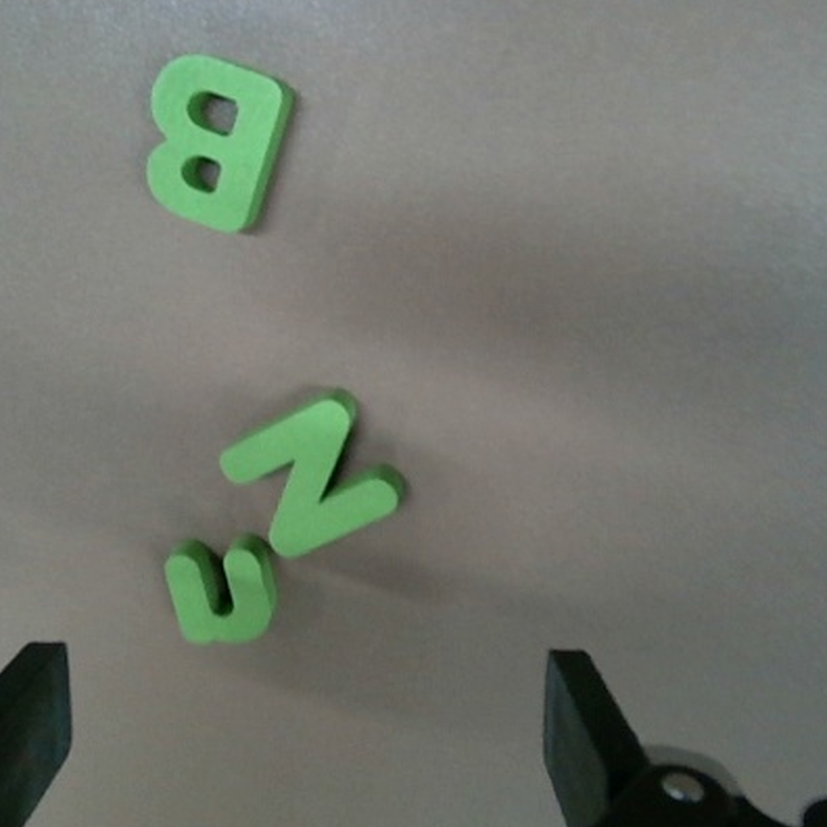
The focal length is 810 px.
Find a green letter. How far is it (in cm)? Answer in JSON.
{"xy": [239, 153], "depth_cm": 15.7}
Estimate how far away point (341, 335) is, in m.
0.174
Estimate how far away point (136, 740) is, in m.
0.217
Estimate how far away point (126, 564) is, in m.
0.199
